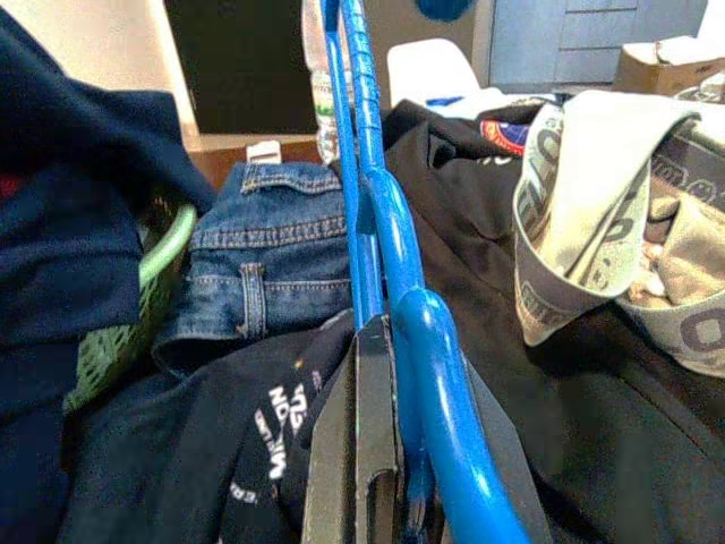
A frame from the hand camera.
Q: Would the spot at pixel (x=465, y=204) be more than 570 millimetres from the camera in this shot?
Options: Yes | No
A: No
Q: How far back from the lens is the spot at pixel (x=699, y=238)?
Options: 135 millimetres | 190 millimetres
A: 190 millimetres
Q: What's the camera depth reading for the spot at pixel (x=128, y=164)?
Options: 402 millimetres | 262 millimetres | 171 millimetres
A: 262 millimetres
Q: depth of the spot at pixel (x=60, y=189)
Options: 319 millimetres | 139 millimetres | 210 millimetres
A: 210 millimetres
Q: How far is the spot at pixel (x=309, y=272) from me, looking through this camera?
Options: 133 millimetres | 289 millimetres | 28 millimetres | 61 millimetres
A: 289 millimetres
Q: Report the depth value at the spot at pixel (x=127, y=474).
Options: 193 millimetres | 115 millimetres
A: 193 millimetres
